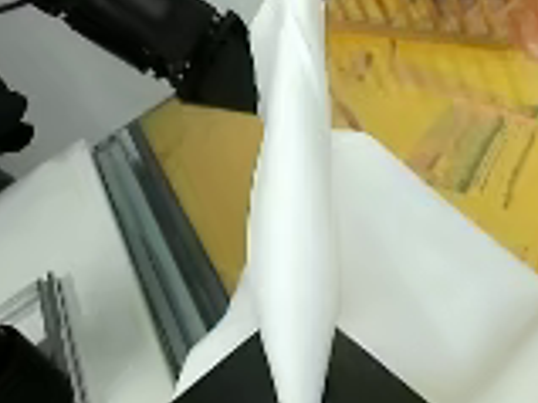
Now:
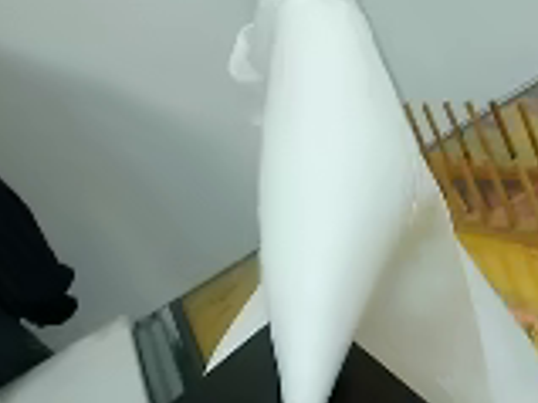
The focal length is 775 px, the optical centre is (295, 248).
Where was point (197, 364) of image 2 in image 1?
[159, 179]
